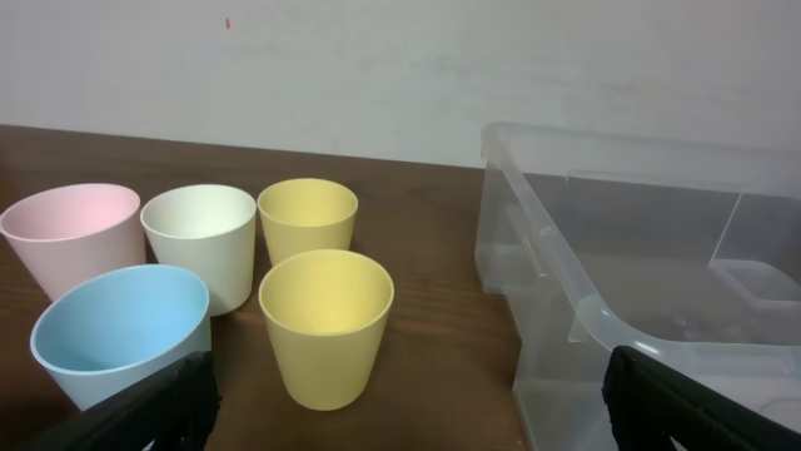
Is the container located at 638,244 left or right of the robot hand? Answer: right
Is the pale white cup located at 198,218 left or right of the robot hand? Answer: left
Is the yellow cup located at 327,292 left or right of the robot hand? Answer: left
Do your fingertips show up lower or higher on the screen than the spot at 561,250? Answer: lower
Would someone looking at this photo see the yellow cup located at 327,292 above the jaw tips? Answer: yes
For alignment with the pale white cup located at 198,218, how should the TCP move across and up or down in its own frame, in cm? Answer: left: 16.4, down: 6.5
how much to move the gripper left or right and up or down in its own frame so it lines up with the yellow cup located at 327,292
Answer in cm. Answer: left: 5.1, down: 8.8
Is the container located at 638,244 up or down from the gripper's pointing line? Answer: down
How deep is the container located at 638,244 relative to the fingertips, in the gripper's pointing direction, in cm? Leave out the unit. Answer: 32.2
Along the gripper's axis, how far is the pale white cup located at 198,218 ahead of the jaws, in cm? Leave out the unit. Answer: 22.3
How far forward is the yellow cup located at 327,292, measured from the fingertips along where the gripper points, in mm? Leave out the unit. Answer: 155
